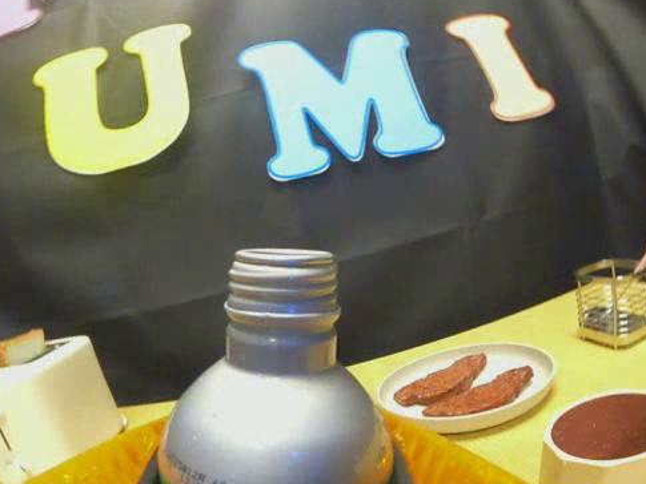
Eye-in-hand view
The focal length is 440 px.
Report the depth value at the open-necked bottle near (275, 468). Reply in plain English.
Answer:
That's 8.3 cm.
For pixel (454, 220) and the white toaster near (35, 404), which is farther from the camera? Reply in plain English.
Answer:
It would be pixel (454, 220).
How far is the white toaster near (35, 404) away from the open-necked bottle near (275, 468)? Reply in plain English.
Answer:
Best guess: 34.7 cm.
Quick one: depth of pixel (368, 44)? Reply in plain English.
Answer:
Its depth is about 75.2 cm.
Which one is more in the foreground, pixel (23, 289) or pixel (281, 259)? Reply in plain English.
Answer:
That's pixel (281, 259).
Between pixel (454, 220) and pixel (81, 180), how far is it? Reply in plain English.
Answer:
Straight line: 63.8 cm.
